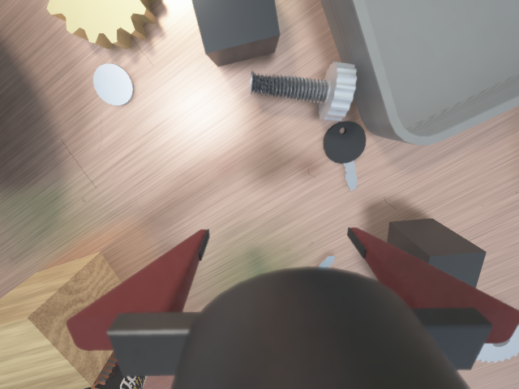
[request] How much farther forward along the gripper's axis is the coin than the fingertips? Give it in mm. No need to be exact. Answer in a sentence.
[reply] Looking down the gripper's axis, the fingertips are behind the coin by 51 millimetres.
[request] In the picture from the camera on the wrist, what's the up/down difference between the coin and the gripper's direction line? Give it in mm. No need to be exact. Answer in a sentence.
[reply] The end-effector-frame vertical offset from the gripper line to the coin comes out to 68 millimetres up.
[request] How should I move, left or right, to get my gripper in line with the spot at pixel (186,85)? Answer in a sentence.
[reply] In this image, the spot at pixel (186,85) sits on the gripper's left.
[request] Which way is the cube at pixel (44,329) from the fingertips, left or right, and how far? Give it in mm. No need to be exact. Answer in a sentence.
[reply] Relative to the jaws, the side-to-side position of the cube at pixel (44,329) is 126 millimetres to the left.
